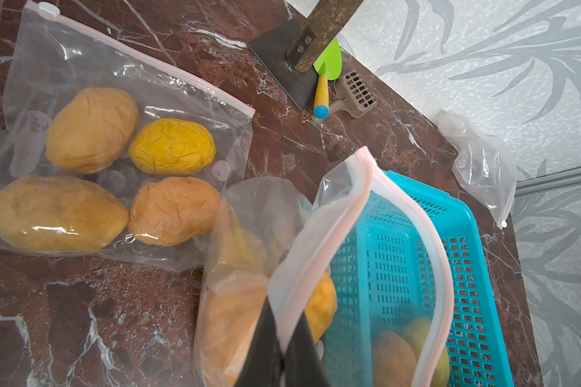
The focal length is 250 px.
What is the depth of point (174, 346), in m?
0.246
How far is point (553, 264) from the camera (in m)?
0.656
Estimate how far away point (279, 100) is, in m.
0.417
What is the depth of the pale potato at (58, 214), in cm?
19.1
